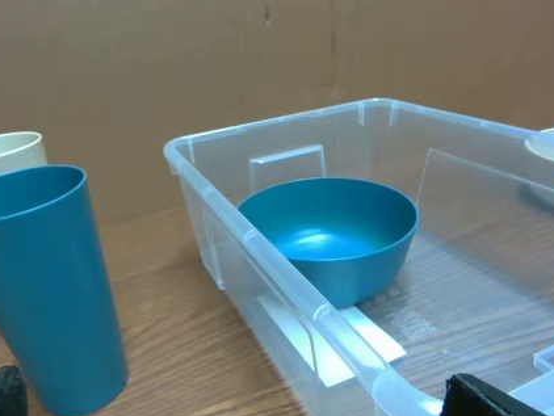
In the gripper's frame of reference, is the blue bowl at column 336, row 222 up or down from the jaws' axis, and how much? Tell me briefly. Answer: The gripper should go 118 mm down.
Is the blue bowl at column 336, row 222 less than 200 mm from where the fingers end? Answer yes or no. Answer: No
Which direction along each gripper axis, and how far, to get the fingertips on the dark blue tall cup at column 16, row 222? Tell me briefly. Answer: You'd move 119 mm left, 21 mm down and 138 mm forward.
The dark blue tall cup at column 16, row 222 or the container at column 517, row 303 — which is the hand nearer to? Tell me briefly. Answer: The closer one is the dark blue tall cup.
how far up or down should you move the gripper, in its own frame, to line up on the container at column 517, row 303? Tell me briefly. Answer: Shift 138 mm down.
